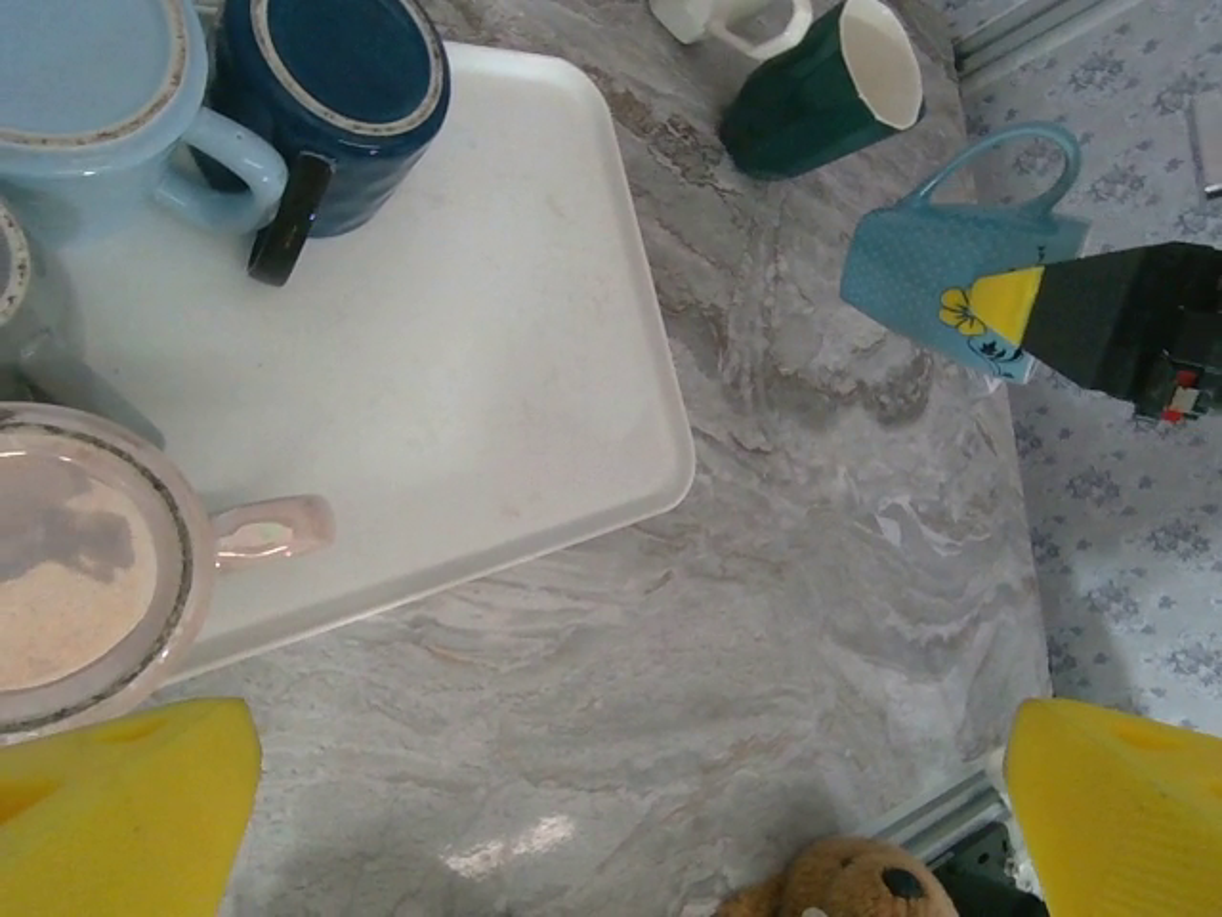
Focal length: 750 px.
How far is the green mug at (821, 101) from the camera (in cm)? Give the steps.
Physical size ≈ 7.0 cm
Edge pixels: (795, 49), (847, 153)
Size in pixels = √((847 - 795)² + (153 - 49)²) = 116 px
Depth = focal length × physical size / size in pixels = 750 × 7.0 / 116 = 45.3 cm
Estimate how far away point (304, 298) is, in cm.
33.7
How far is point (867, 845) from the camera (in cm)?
45.8
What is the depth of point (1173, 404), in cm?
28.6
